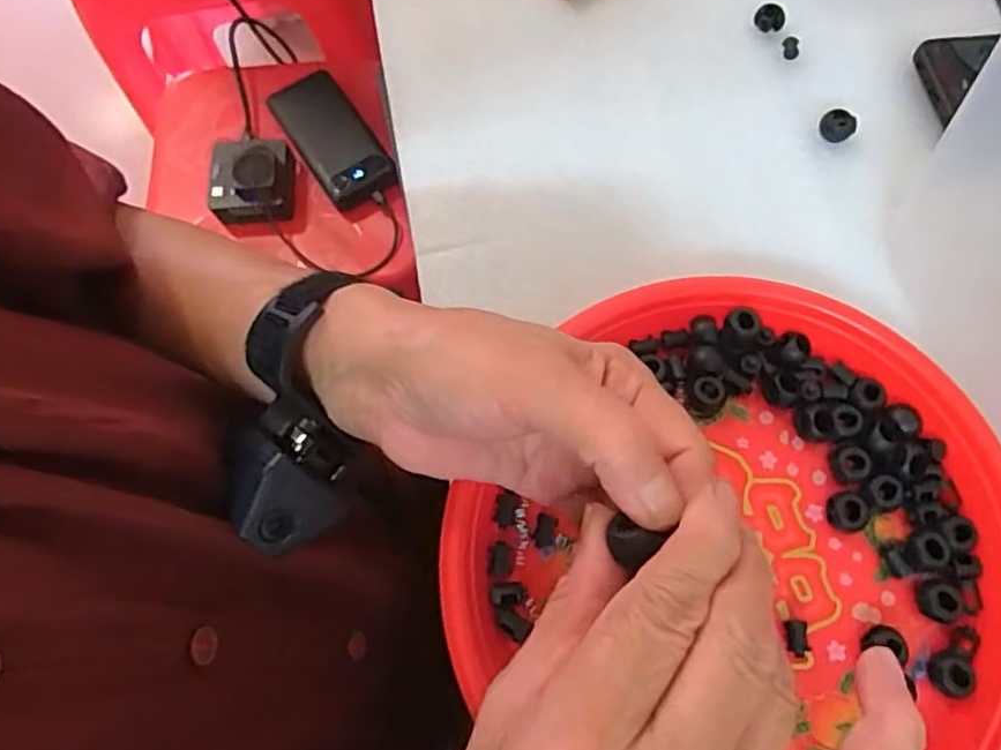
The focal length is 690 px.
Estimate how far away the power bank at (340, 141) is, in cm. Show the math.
Opposite edges: (293, 82), (376, 198)
Physical size ≈ 14.7 cm
Size in pixels = √((376 − 293)² + (198 − 82)²) = 143 px
Depth = focal length × physical size ÷ size in pixels = 690 × 14.7 ÷ 143 = 70.9 cm
